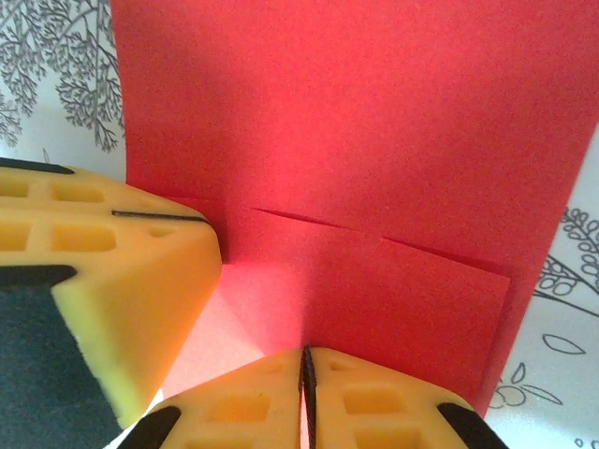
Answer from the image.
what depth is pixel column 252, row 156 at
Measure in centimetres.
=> 7.9 cm
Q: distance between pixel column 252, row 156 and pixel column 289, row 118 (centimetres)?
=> 1.2 cm
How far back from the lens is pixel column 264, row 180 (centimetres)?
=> 8.0 cm
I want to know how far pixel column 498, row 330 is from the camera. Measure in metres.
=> 0.069 m
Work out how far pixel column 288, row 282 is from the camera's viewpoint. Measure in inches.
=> 3.4 in
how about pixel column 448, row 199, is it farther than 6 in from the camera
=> No
